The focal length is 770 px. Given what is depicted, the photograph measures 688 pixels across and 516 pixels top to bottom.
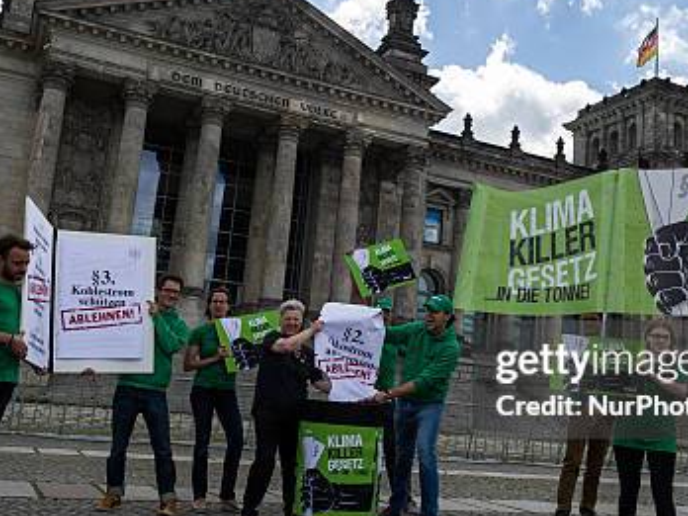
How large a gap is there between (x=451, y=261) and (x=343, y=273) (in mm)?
11289

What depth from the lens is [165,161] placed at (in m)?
38.2

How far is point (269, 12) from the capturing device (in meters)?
37.1

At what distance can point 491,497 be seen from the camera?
1034cm

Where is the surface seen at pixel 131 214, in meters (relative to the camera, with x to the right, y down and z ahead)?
(-8.99, -1.85, 32.72)

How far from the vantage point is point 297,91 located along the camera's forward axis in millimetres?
36638

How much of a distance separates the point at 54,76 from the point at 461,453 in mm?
24487

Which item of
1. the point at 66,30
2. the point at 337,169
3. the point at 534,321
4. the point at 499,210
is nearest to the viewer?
the point at 499,210

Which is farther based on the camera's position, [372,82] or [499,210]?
[372,82]

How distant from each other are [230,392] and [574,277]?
12.0 feet

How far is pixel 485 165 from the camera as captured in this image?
4705 centimetres

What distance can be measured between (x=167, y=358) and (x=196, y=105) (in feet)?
96.4

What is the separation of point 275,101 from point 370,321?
29878mm

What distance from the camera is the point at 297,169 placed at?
133ft

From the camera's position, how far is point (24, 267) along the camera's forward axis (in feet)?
20.4

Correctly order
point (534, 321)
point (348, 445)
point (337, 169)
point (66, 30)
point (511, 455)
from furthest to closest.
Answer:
1. point (534, 321)
2. point (337, 169)
3. point (66, 30)
4. point (511, 455)
5. point (348, 445)

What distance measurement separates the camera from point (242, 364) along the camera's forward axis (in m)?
8.50

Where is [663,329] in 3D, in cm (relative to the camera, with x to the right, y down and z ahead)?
(296, 66, 703)

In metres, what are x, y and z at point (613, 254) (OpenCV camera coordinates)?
(2.52, -0.04, 7.08)

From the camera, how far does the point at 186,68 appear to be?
34693mm

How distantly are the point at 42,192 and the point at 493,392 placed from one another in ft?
74.6

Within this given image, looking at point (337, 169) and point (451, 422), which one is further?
point (337, 169)

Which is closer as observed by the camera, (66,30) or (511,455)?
(511,455)
